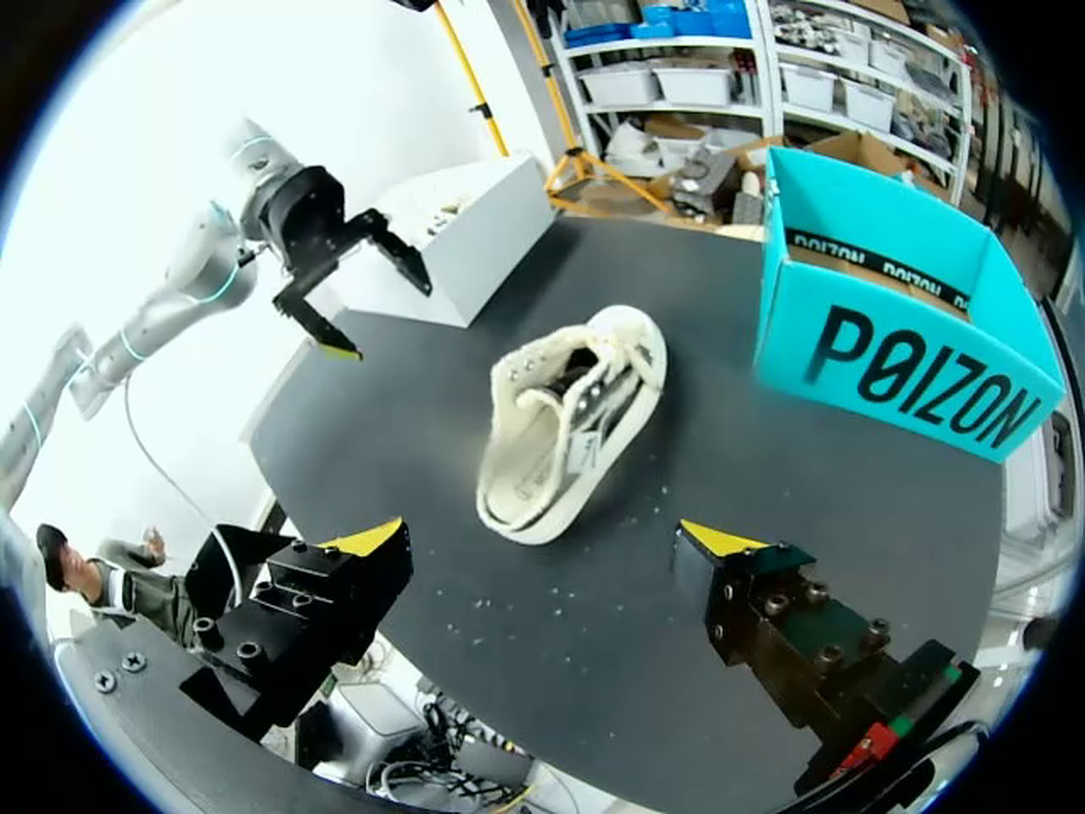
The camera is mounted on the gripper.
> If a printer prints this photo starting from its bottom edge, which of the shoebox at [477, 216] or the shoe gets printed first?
the shoe
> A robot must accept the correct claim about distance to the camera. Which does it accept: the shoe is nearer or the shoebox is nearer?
the shoe is nearer
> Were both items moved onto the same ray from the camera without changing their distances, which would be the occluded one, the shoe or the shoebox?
the shoebox
